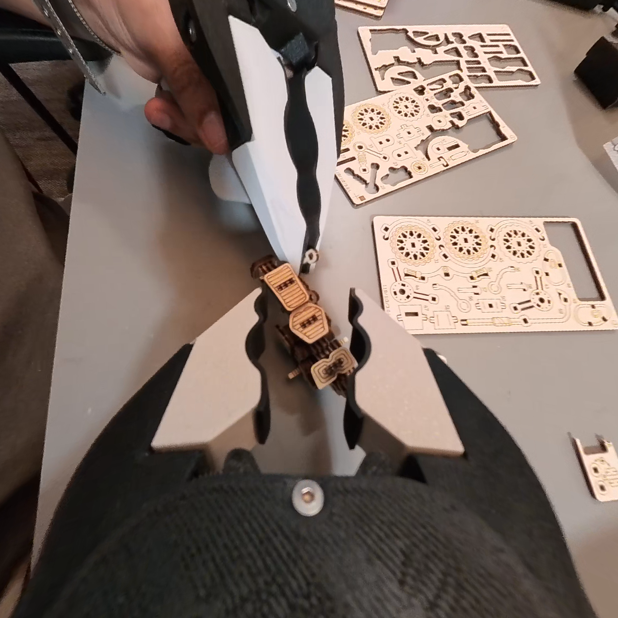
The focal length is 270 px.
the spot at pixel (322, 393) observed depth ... 0.160 meters
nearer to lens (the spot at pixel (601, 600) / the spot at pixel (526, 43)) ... the spot at pixel (601, 600)
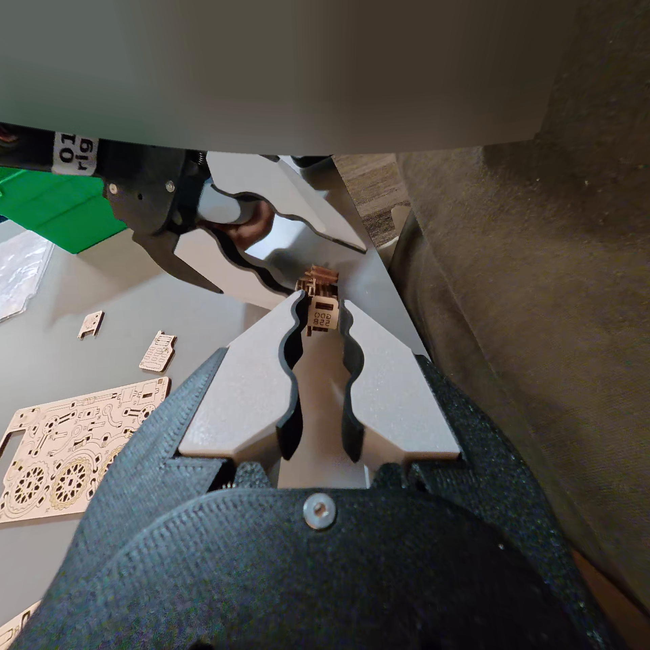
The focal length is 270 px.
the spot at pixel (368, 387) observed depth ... 0.081 meters
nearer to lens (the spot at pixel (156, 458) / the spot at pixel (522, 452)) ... the spot at pixel (156, 458)
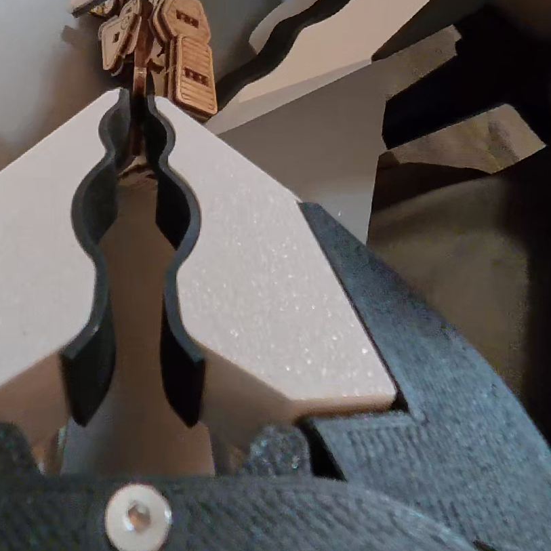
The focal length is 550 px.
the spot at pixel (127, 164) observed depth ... 0.141 meters
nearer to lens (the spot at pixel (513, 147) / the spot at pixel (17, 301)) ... the spot at pixel (17, 301)
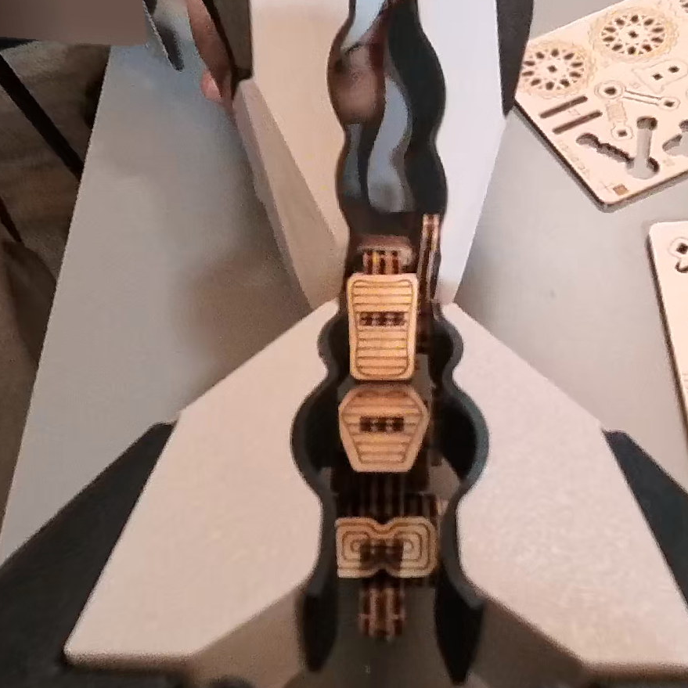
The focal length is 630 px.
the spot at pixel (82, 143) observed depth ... 1.448 meters
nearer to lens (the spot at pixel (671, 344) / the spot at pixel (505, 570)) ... the spot at pixel (505, 570)
